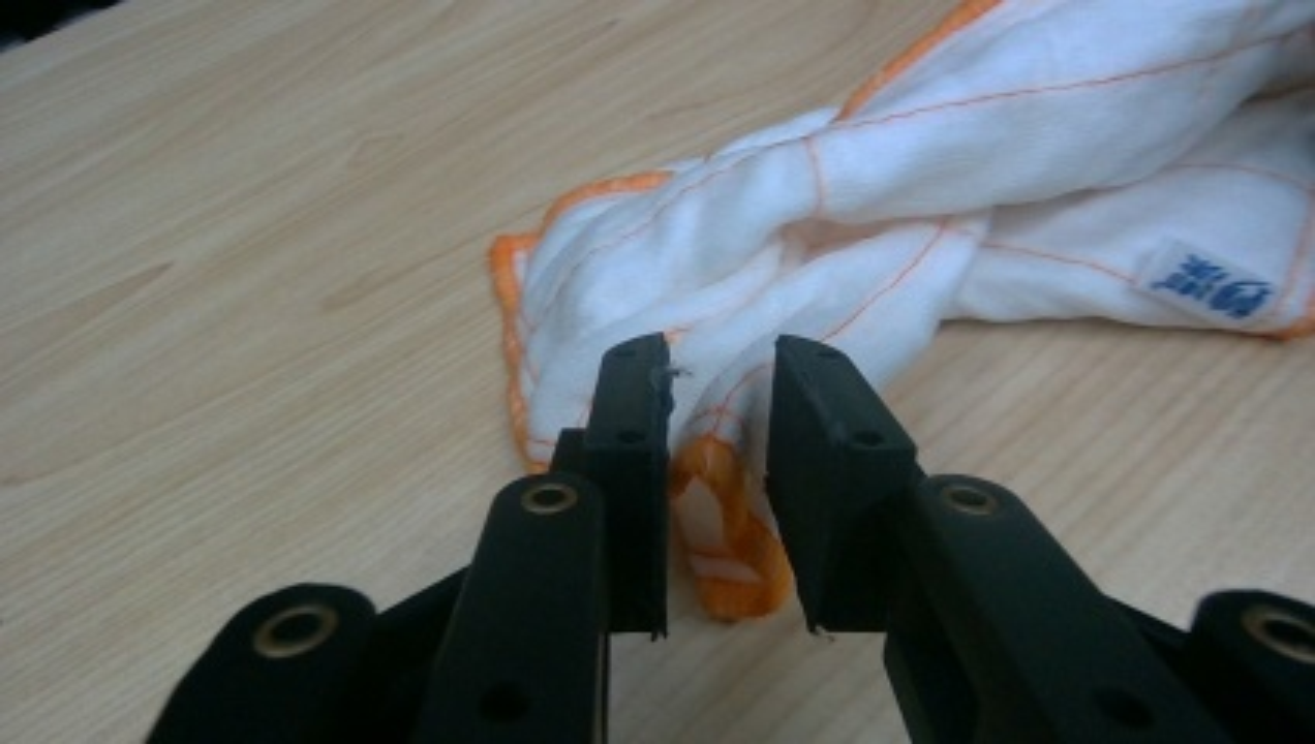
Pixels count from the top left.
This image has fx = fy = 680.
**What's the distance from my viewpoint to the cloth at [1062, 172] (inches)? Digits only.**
6

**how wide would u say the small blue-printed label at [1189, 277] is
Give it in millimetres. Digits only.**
12

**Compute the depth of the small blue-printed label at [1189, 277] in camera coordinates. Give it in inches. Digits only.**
6

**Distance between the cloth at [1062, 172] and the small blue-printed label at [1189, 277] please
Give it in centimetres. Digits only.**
4

